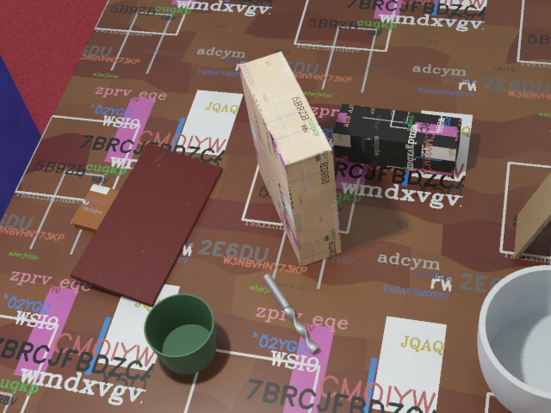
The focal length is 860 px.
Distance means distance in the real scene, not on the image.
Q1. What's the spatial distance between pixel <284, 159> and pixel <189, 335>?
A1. 182mm.

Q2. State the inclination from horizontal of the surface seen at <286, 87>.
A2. 0 deg.

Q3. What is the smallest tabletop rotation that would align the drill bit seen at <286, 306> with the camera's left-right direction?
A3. 61 deg.

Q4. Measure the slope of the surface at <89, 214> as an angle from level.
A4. 0 deg.

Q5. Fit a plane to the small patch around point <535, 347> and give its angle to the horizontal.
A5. 0 deg.

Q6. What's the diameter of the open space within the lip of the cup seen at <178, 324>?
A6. 54mm.

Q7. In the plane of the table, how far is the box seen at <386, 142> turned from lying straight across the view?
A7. 15 deg.

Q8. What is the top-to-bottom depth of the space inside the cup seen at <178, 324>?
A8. 40mm.

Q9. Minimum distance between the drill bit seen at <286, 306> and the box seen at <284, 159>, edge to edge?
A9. 27mm.

